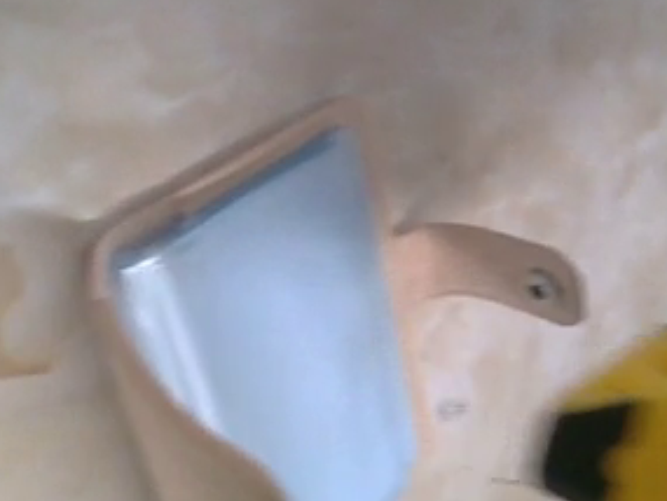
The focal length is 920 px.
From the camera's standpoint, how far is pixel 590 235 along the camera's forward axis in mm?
327

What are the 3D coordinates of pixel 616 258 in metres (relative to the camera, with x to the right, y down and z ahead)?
(0.106, 0.003, 0.348)

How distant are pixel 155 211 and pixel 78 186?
0.02 meters

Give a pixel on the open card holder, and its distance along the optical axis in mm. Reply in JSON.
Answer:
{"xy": [265, 342], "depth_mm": 197}

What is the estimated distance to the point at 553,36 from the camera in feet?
0.95

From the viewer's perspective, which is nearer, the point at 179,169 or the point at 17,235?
the point at 17,235

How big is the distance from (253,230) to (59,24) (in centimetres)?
6.1

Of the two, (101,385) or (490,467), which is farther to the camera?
(490,467)

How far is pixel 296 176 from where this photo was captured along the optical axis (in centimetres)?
20.3

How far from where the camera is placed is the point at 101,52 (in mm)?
160

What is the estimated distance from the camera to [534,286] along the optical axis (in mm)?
245

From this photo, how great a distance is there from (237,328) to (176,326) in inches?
0.65

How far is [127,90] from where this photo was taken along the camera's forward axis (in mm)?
165

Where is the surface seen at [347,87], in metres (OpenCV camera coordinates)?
(0.003, -0.038, 0.214)

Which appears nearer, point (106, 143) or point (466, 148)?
point (106, 143)

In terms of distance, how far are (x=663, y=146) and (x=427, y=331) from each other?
17.2 centimetres

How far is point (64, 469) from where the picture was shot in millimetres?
165

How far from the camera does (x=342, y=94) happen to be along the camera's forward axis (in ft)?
0.70
